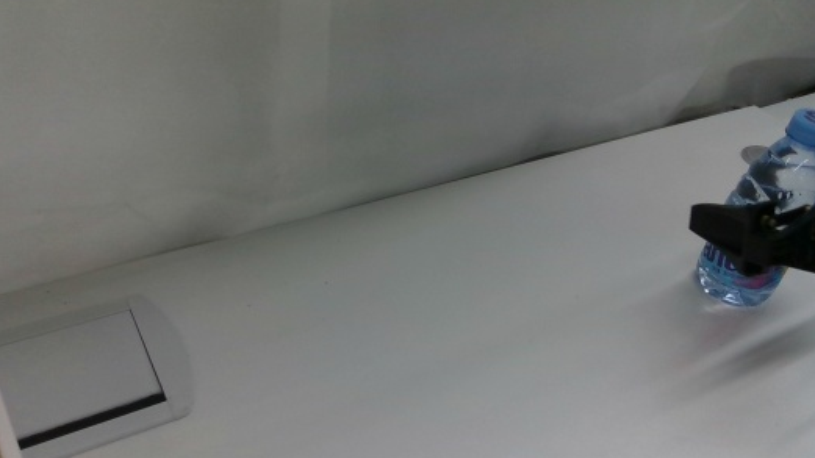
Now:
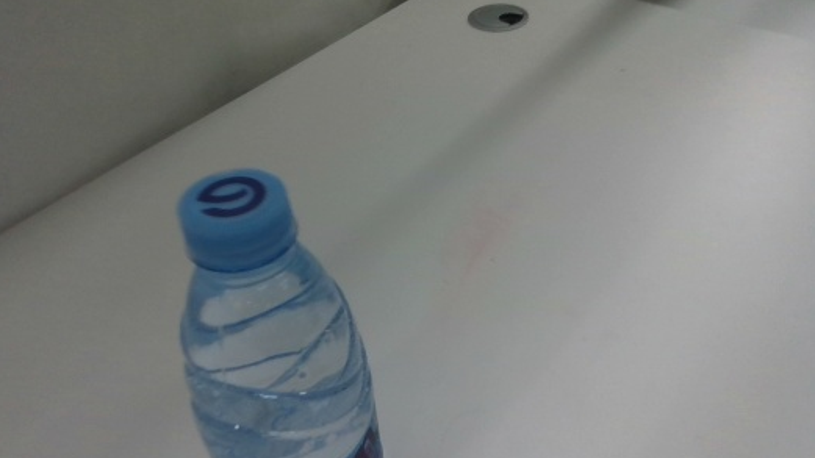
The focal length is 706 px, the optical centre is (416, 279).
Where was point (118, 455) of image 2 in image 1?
[435, 340]
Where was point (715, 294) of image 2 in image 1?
out of view
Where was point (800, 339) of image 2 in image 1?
out of view
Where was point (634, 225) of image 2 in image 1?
out of view
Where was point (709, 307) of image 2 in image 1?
out of view
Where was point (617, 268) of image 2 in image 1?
[808, 361]
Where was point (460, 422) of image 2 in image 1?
[666, 413]
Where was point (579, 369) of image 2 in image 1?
[759, 415]
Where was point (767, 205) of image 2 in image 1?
out of view
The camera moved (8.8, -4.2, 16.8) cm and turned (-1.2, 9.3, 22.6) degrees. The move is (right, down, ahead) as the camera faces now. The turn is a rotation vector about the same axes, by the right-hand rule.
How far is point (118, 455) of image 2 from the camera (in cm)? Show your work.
In image 1: (435, 340)
Lens distortion: small
Corrected for the turn = (435, 340) rotated by (1.2, -9.3, -22.6) degrees = (342, 336)
Parallax in x = 342 − 118 = 224 px
Pixels from centre = 342 − 416 = -74 px
Depth = (focal length × move right − pixels from centre × move ahead) ÷ parallax = (706 × 8.8 − (-74) × 16.8) ÷ 224 = (6212.8 − (-1243.2)) ÷ 224 = 7456 ÷ 224 = 33.3 cm
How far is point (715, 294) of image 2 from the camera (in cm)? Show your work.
In image 1: out of view, so can't triangulate
Depth ≈ 36.3 cm
